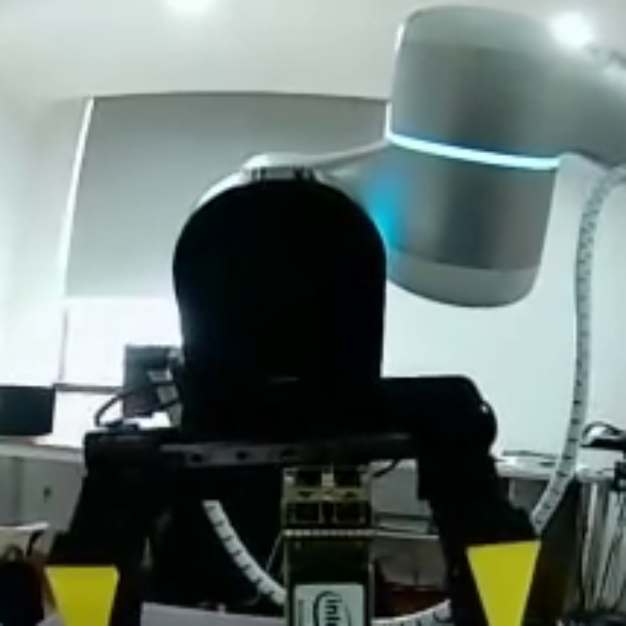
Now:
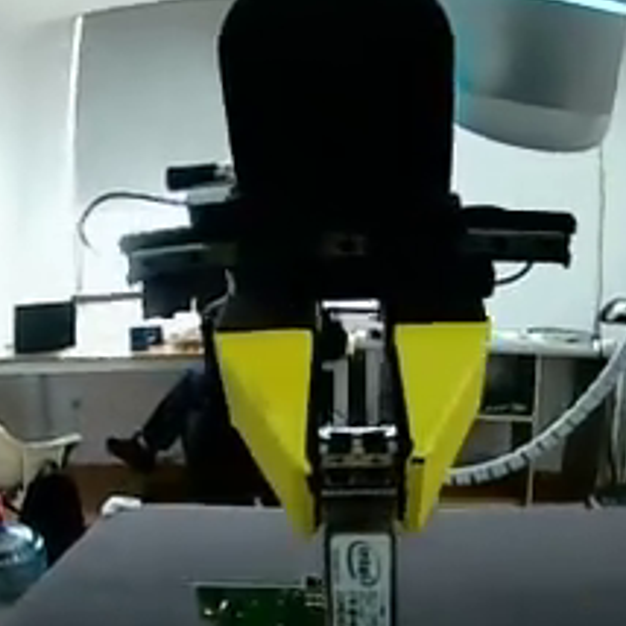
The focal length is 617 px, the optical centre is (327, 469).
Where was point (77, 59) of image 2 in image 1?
[84, 142]
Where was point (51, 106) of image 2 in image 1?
[54, 186]
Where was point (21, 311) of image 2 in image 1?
[2, 391]
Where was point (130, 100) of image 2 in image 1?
[130, 190]
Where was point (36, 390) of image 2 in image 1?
[9, 473]
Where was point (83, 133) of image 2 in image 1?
[82, 217]
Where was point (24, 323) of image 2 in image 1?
[3, 403]
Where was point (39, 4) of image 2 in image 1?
[54, 82]
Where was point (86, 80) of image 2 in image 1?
[90, 164]
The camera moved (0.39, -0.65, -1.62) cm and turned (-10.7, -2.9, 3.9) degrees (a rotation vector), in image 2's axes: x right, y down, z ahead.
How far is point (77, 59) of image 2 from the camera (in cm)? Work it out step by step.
Match in image 1: (84, 142)
Lens distortion: too large to triangulate
Depth by eye ≈ 257.6 cm
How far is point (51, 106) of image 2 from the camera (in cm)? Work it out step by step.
Match in image 1: (54, 186)
Lens distortion: too large to triangulate
Depth by eye ≈ 266.2 cm
